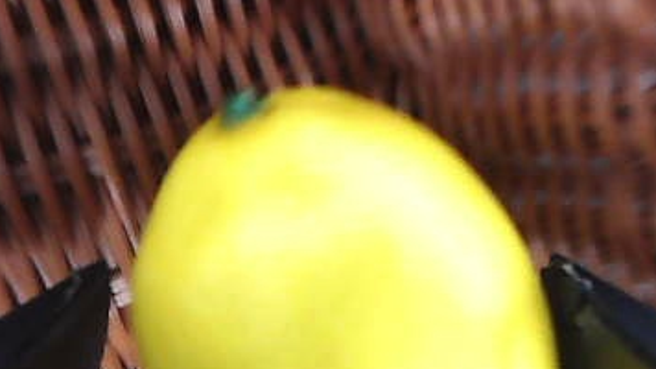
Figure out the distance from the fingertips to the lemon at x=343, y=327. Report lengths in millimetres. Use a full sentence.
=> The separation between the fingertips and the lemon at x=343, y=327 measures 29 millimetres.
